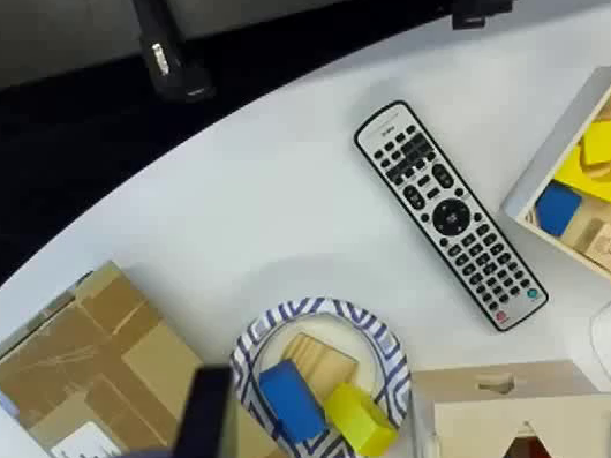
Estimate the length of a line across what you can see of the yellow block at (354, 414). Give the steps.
Actual span ≈ 6.7 cm
Edges: (334, 389), (384, 450)
Span in pixels = √((384 − 334)² + (450 − 389)²) = 79 px
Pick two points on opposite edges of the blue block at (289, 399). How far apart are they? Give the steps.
Actual span ≈ 6.9 cm
Edges: (272, 368), (312, 438)
Span in pixels = √((312 − 272)² + (438 − 368)²) = 81 px
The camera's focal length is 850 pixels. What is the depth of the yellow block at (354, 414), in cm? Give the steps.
Distance = focal length × actual span ÷ span in pixels = 850 × 6.7 ÷ 79 = 72.1 cm
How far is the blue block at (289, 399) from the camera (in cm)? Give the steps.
Distance = focal length × actual span ÷ span in pixels = 850 × 6.9 ÷ 81 = 72.4 cm
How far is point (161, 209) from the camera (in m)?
0.70
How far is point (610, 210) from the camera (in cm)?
67.9
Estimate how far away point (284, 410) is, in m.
0.70
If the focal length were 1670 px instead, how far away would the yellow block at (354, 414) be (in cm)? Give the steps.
Distance = focal length × actual span ÷ span in pixels = 1670 × 6.7 ÷ 79 = 141.6 cm
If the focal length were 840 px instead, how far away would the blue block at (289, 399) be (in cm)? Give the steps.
Distance = focal length × actual span ÷ span in pixels = 840 × 6.9 ÷ 81 = 71.6 cm
